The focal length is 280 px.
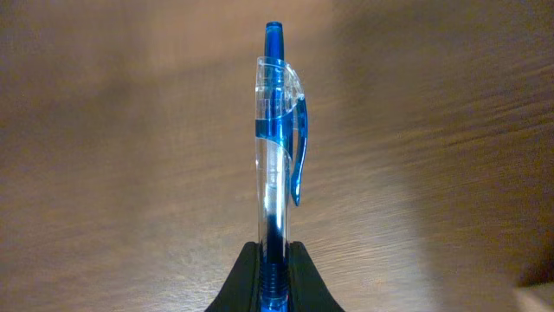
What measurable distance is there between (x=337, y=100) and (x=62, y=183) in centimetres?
22.1

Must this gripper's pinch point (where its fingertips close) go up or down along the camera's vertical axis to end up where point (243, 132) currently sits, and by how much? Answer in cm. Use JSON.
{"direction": "up", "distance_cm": 5.2}

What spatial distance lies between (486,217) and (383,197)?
7.6cm

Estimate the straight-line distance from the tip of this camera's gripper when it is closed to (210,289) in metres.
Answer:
0.149

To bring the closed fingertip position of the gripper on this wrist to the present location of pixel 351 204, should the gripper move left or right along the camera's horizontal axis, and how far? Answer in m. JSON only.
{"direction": "right", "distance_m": 0.055}

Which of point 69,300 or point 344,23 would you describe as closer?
point 344,23

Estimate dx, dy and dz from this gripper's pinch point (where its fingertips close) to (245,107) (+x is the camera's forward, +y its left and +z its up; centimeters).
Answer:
(11.1, 2.2, 7.0)

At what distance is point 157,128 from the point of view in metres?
0.211

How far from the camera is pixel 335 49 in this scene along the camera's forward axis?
7.84 inches

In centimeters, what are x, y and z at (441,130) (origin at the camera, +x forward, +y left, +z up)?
(19.8, -11.7, 1.9)

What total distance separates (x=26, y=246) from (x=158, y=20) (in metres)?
0.208

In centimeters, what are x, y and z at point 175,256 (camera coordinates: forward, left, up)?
(21.6, 7.9, -7.8)

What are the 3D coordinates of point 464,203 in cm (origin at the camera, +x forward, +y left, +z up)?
(20.0, -13.5, -3.3)

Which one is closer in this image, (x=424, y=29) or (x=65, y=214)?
(x=424, y=29)

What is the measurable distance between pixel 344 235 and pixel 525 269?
132 millimetres

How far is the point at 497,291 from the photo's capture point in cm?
20.3

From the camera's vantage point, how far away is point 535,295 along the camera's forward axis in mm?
202

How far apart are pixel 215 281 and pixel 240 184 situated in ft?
0.257

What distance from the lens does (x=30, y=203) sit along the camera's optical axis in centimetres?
22.1

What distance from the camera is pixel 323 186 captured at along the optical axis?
0.676 feet

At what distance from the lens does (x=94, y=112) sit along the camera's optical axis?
21.3 centimetres

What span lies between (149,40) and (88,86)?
0.059 m

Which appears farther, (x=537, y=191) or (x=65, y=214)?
(x=65, y=214)

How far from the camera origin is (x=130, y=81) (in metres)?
0.210

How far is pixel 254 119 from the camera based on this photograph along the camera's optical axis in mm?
206
